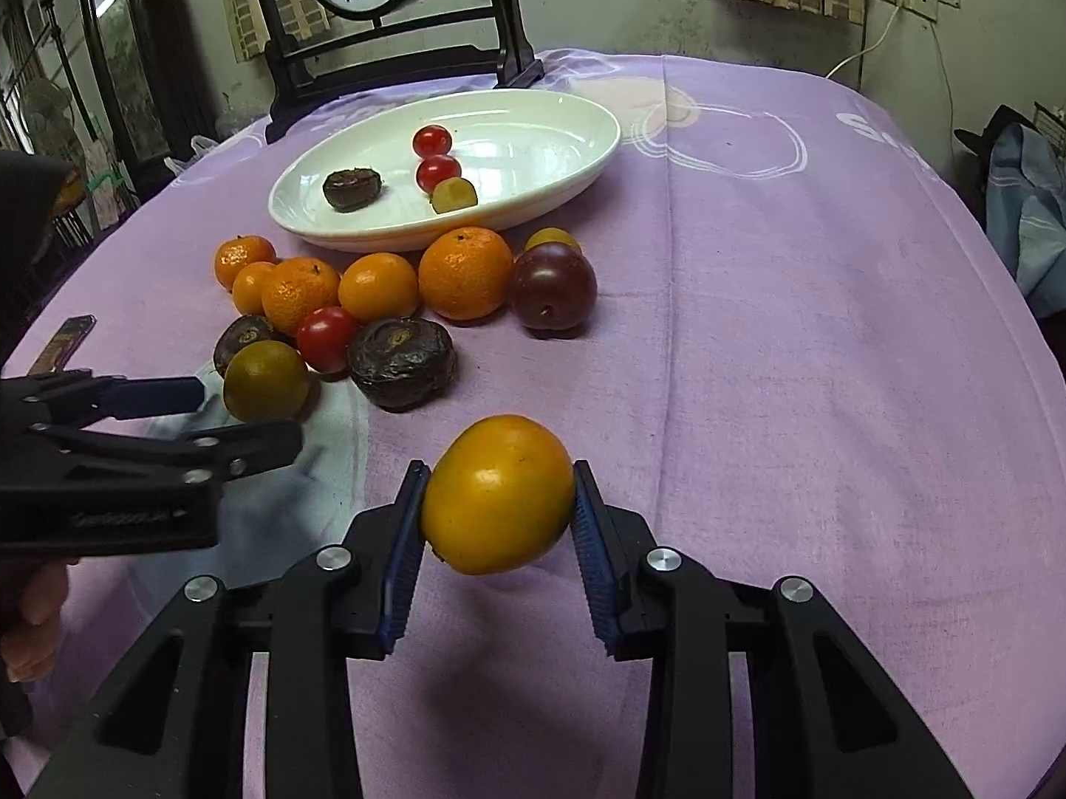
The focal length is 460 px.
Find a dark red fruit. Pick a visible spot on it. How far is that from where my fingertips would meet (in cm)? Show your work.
Where the fingertips would meet: at (504, 483), depth ≈ 12.9 cm
Dark red fruit: at (553, 280), depth ≈ 18.3 cm
Forward = object depth - fingertip depth = 18.3 - 12.9 = 5.4 cm
Right of the fingertips ≈ 2.1 cm
Down from the fingertips ≈ -6.8 cm
Straight-line distance = √(forward² + right² + down²) = √(5.4² + 2.1² + (-6.8)²) = 8.9 cm
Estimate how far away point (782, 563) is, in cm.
11.4
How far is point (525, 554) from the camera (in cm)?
9.7
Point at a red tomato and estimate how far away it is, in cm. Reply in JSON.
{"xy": [327, 330], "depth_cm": 19.0}
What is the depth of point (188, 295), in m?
0.283
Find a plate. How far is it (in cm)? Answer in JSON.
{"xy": [528, 150], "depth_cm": 32.4}
